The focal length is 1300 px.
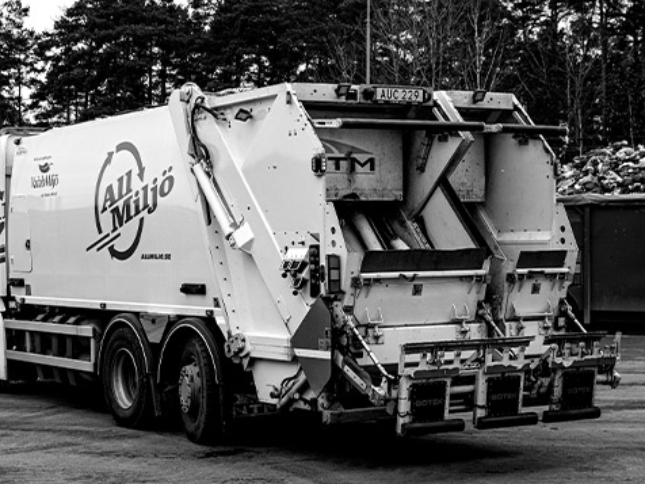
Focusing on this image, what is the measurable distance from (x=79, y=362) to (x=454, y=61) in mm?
37015

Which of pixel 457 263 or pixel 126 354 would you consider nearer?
pixel 457 263

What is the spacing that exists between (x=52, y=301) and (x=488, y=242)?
17.0 ft

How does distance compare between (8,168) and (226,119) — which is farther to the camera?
(8,168)

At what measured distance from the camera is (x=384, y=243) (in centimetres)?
1073

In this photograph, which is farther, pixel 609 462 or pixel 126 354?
pixel 126 354

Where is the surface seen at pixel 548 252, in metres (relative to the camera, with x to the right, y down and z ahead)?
(1.91, 0.09, 11.01)

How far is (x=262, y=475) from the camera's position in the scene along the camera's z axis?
32.8ft

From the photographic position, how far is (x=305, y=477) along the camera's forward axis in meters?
9.90

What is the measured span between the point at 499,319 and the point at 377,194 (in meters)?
1.46

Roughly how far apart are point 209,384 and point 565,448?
3113mm

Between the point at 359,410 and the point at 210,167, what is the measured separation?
2.64 meters

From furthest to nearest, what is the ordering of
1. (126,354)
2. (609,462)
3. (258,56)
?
(258,56), (126,354), (609,462)

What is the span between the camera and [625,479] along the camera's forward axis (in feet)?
31.7

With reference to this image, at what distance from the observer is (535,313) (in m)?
11.1

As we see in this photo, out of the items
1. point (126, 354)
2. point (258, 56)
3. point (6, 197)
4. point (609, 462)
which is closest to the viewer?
point (609, 462)

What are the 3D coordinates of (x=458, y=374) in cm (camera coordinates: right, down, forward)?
(103, 100, 977)

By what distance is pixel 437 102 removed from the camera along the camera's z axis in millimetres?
10850

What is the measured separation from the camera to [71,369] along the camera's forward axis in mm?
13646

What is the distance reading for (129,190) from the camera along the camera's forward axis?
12357 millimetres

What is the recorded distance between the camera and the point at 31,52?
67.1 meters

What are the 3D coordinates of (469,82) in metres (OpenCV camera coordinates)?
(5.69, -6.19, 50.28)

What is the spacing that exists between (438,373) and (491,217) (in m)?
2.08
